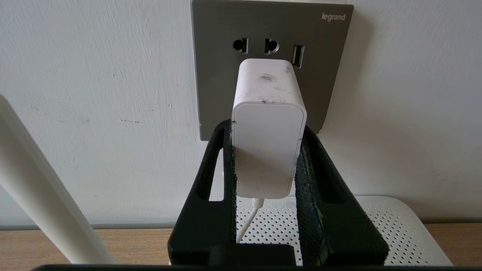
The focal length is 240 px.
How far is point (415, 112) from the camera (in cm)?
17.9
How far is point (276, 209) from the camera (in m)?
0.209
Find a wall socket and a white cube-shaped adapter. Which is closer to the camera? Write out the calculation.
Wall socket: at (290, 31), depth ≈ 13.8 cm
White cube-shaped adapter: at (268, 117), depth ≈ 10.1 cm
Depths: 10.1 < 13.8
Closer to the camera: white cube-shaped adapter
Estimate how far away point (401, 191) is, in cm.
22.9
